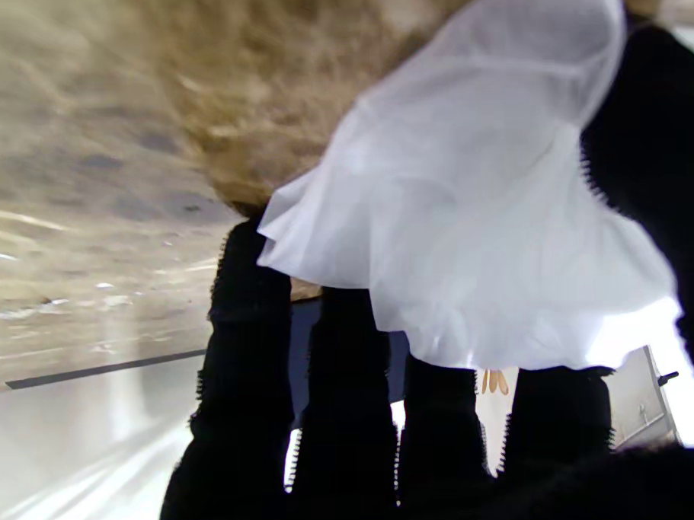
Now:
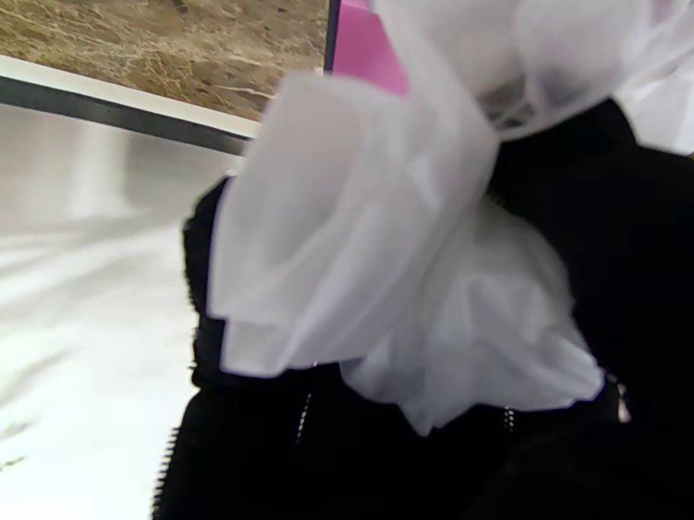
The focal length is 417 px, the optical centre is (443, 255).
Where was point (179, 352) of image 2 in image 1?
hidden
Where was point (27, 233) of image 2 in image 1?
[91, 463]
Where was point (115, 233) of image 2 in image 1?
[146, 440]
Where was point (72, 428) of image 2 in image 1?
out of view
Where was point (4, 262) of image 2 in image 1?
[82, 487]
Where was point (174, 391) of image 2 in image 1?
out of view
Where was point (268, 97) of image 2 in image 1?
hidden
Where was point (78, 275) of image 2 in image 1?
[130, 478]
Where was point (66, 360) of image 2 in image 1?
out of view
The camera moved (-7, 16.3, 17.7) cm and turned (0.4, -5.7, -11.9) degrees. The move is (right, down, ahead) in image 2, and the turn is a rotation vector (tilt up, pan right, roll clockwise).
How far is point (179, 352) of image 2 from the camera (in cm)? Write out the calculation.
Match in image 1: hidden, so can't triangulate
Estimated depth ≈ 33.8 cm
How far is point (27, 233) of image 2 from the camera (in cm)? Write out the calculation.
Match in image 1: (91, 463)
Lens distortion: too large to triangulate
Estimated depth ≈ 29.2 cm
